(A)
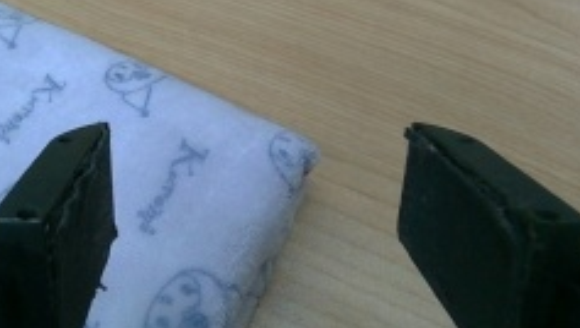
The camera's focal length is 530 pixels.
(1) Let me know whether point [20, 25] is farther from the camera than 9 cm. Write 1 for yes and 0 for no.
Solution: 1
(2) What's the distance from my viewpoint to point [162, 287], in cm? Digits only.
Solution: 12.2
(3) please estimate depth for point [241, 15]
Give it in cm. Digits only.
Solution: 21.0
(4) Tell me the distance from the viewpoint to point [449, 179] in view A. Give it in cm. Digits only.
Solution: 8.9
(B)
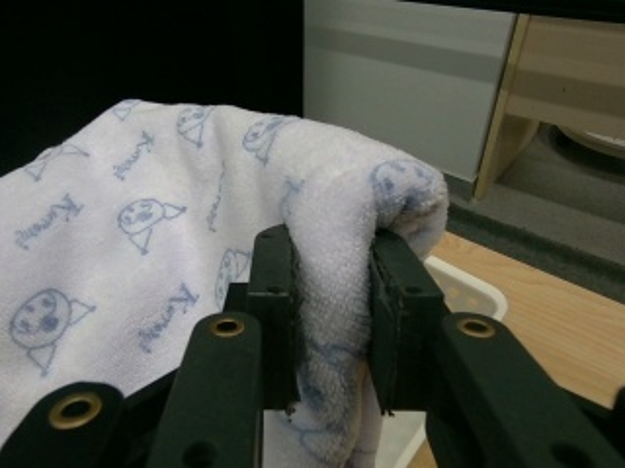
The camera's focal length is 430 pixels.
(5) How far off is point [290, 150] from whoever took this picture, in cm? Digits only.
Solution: 11.8
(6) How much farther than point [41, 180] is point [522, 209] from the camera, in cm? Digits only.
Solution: 125.2
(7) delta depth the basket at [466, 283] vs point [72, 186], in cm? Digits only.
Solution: 14.2
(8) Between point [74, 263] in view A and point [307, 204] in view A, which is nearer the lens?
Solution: point [74, 263] in view A
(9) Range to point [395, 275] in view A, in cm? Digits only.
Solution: 15.8
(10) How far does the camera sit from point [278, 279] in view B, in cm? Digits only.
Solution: 8.0
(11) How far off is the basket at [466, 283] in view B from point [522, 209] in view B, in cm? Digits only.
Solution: 125.3
